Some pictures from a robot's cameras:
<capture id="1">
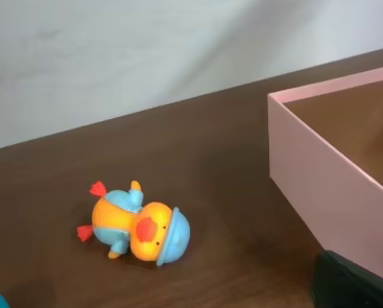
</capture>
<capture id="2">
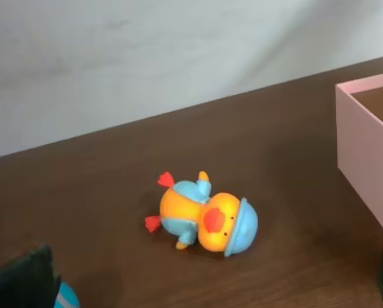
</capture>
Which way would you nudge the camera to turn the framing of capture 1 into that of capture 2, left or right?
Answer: Left
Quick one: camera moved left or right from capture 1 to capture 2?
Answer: Left
